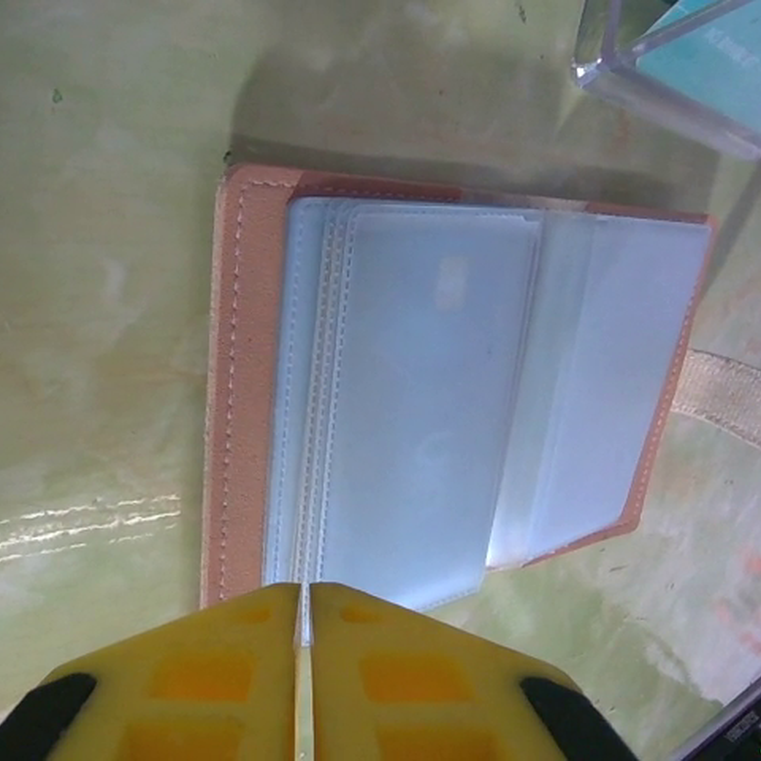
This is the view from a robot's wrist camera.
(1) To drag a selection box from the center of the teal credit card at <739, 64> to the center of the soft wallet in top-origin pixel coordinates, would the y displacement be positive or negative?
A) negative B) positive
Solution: B
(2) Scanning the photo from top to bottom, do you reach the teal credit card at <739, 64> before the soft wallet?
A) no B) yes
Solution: B
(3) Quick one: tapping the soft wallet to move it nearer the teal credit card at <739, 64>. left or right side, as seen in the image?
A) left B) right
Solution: A
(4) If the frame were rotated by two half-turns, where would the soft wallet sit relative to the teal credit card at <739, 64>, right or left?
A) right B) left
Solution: B
